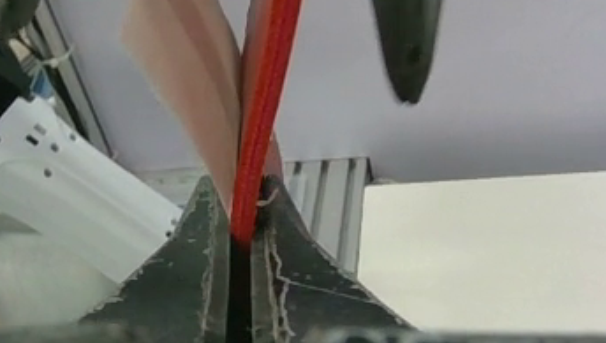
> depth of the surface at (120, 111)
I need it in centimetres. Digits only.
82.5
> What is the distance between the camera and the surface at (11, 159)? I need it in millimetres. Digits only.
443
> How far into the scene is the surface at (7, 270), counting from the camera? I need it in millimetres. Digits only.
792
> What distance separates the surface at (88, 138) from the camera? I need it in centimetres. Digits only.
83.1
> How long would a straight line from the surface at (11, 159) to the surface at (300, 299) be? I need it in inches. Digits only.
15.6
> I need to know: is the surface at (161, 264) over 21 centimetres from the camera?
no
